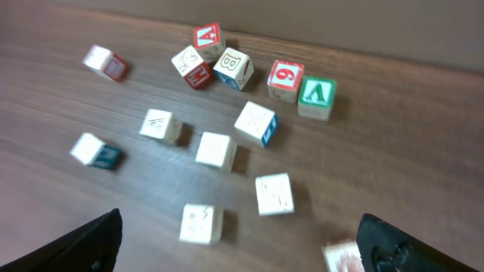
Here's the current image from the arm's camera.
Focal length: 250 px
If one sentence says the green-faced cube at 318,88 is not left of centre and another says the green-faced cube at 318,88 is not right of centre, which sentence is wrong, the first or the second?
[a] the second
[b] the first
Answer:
[a] the second
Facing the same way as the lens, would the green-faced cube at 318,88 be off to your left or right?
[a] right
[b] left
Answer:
[a] right
